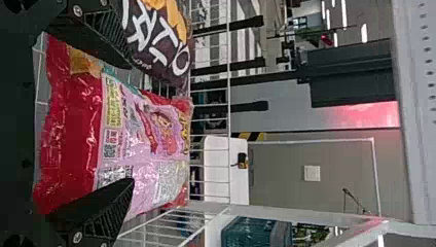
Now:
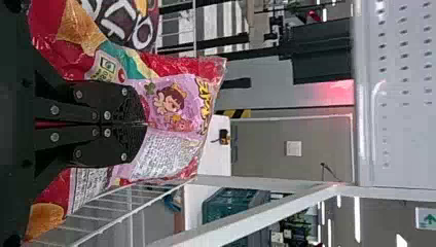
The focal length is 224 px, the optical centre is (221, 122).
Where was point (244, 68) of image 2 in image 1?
[261, 91]
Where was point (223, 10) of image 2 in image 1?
[237, 36]
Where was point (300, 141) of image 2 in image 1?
[319, 165]
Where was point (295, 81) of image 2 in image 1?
[314, 105]
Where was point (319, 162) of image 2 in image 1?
[341, 187]
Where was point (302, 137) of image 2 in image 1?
[321, 161]
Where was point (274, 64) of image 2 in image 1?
[292, 87]
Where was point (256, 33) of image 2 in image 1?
[269, 57]
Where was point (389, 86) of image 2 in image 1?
out of view
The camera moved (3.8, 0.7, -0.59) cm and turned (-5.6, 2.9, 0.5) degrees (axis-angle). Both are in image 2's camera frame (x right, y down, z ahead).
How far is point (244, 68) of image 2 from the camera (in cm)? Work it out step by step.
In image 1: (261, 91)
Lens distortion: small
Without the rotation = (261, 91) rotated by (5.6, -2.9, -0.5) degrees = (250, 68)
Disparity in x = 250 − 244 = 6 px, too small to triangulate
Depth ≈ 192.7 cm
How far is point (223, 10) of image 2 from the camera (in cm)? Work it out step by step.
In image 1: (237, 36)
Lens distortion: small
Without the rotation = (237, 36) rotated by (5.6, -2.9, -0.5) degrees = (225, 10)
Disparity in x = 225 − 223 = 2 px, too small to triangulate
Depth ≈ 395.8 cm
